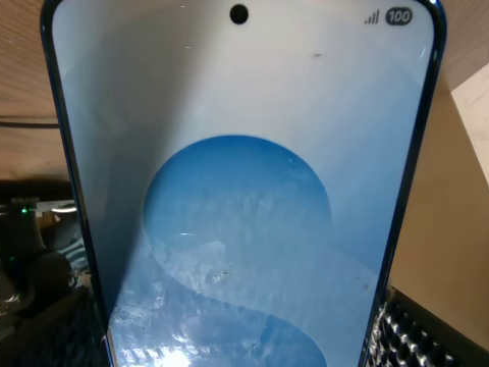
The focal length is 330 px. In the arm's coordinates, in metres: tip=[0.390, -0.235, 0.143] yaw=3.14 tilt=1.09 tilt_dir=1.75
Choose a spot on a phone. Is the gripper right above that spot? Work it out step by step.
Phone: pixel (237, 204)
Spot straight below the gripper: (236, 301)
Gap right in the image ≈ 0.009 m
Gap up in the image ≈ 0.024 m
Image right, in the arm's axes = (cos(yaw), sin(yaw)) = (cos(3.14), sin(3.14)) = (-1.000, 0.002)
Image up, in the arm's axes = (-sin(yaw), cos(yaw)) = (-0.002, -1.000)
Move = gap right · image right + gap up · image up = 0.009 · (-1.000, 0.002) + 0.024 · (-0.002, -1.000) = (-0.009, -0.024) m
New position = tip + move = (0.390, -0.235) + (-0.009, -0.024) = (0.381, -0.259) m
Length of the move = √((-0.009)² + (-0.024)²) = 0.026 m
Lined up (within 0.02 m)? 0.026 ≥ 0.02, so no
